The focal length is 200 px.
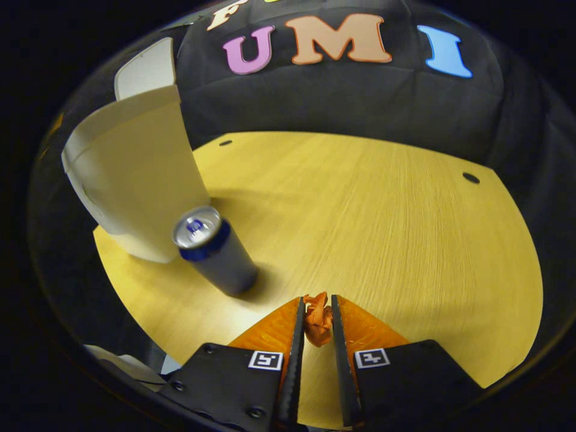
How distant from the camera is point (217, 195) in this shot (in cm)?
40.9

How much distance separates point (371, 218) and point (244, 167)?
0.355 metres

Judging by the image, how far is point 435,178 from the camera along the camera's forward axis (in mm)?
359

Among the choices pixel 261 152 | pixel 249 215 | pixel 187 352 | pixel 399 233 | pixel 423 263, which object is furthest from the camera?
pixel 261 152

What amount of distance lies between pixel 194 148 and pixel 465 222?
1108 millimetres

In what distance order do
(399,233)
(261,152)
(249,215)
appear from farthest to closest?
(261,152), (249,215), (399,233)

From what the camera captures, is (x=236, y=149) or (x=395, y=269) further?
(x=236, y=149)

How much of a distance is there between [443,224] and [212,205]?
42.6 centimetres

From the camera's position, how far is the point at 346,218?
0.969 ft

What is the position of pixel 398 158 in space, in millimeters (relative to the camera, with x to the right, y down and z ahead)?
(287, -185, 451)

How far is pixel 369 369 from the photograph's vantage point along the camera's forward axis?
0.154 feet

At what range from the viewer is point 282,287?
218 millimetres

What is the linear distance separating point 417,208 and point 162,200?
414 millimetres

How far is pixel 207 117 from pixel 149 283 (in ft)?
2.804

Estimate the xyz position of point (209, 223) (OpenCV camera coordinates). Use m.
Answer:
(-0.072, 0.006, 0.170)

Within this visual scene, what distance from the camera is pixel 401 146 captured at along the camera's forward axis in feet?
1.706

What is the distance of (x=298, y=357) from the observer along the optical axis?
0.067m

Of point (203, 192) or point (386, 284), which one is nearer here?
point (386, 284)

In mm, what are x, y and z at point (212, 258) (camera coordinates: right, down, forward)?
(-68, 41, 163)

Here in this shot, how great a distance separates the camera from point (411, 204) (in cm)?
30.0

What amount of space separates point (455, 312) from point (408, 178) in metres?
0.327

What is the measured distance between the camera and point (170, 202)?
27.3 centimetres

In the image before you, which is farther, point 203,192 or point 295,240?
point 203,192
